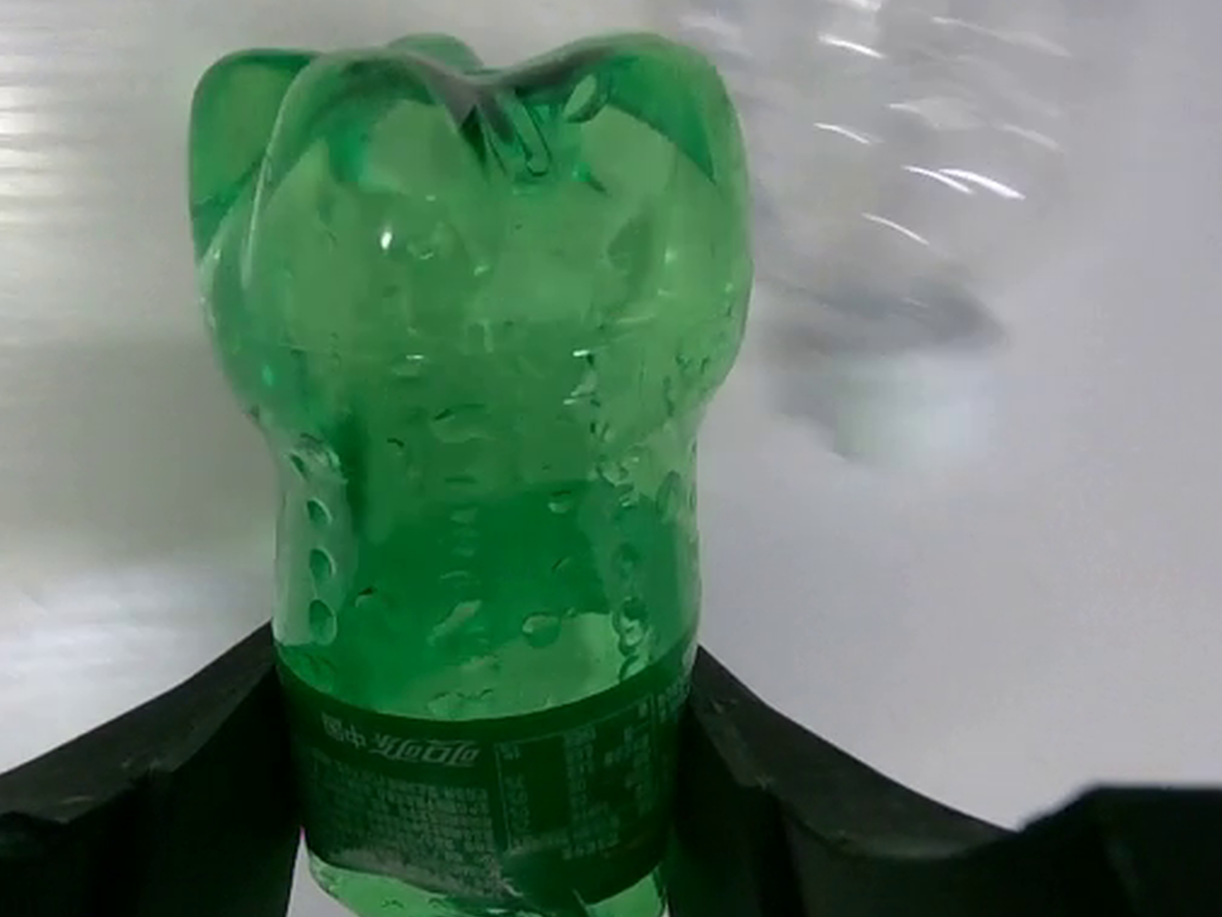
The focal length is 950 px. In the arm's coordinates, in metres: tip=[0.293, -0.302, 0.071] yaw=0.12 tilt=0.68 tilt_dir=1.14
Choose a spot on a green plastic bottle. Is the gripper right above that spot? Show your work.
Green plastic bottle: at (475, 458)
Spot straight below the gripper: (484, 645)
Offset right in the image ≈ -0.016 m
Offset up in the image ≈ 0.040 m
Image right, in the arm's axes = (cos(yaw), sin(yaw)) = (cos(0.12), sin(0.12)) = (0.993, 0.120)
Image up, in the arm's axes = (-sin(yaw), cos(yaw)) = (-0.120, 0.993)
Move = offset right · image right + offset up · image up = -0.016 · (0.993, 0.120) + 0.040 · (-0.120, 0.993) = (-0.021, 0.038) m
New position = tip + move = (0.293, -0.302) + (-0.021, 0.038) = (0.272, -0.264) m
Length of the move = √((-0.021)² + 0.038²) = 0.043 m
Lined up (within 0.02 m)? 0.043 ≥ 0.02, so no
